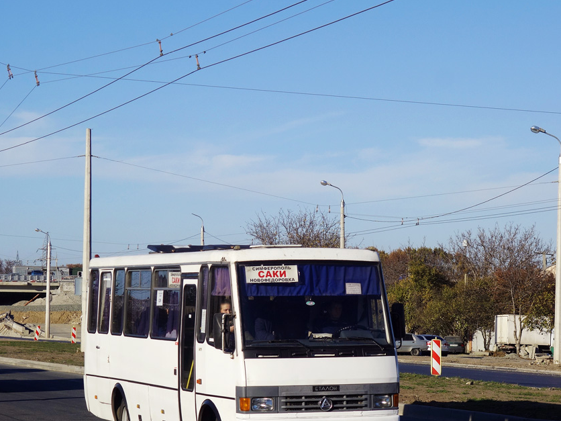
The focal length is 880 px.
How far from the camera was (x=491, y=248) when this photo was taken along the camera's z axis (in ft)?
217

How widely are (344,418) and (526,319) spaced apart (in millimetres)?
47668

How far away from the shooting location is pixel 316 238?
5270cm

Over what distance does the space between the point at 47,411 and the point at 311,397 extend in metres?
9.34

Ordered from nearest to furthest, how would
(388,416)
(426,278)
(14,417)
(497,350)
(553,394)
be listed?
1. (388,416)
2. (14,417)
3. (553,394)
4. (497,350)
5. (426,278)

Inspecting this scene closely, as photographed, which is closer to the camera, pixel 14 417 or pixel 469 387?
pixel 14 417

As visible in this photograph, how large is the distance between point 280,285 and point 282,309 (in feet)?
0.93

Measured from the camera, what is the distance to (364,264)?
10.8 metres

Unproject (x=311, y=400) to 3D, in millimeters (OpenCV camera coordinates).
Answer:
(350, 2134, 9803)

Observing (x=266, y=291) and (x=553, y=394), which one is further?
(x=553, y=394)

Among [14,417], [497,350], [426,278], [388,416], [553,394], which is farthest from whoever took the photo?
[426,278]

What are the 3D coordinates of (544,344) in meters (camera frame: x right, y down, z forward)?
(16.82, 8.55, 55.70)

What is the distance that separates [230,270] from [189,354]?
4.59ft

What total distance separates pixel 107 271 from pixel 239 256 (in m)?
4.03

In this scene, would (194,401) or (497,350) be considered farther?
(497,350)

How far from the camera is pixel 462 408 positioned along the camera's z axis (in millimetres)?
17029

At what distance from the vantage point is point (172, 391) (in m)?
11.2

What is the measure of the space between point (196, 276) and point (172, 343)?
3.18 ft

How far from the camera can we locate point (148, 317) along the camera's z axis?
1216 cm

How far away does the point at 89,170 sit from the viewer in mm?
35141

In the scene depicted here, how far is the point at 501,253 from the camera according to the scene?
214 ft

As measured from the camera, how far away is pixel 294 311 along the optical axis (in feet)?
33.6

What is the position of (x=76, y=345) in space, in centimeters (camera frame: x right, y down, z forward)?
(-1100, 726, 4698)
